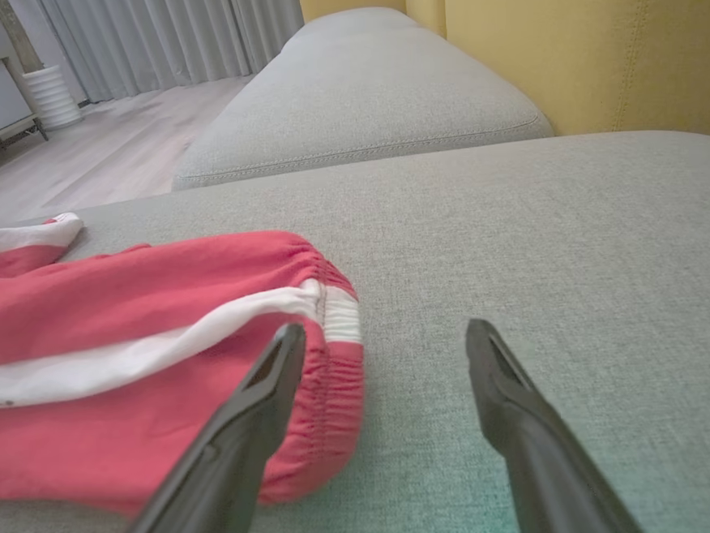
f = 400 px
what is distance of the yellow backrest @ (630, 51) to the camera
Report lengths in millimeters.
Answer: approx. 435 millimetres
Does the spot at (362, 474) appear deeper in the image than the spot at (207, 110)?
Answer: no
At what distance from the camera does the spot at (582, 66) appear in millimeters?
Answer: approx. 499 millimetres
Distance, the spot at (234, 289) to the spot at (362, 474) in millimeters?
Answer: approx. 78 millimetres
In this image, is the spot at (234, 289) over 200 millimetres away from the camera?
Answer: no
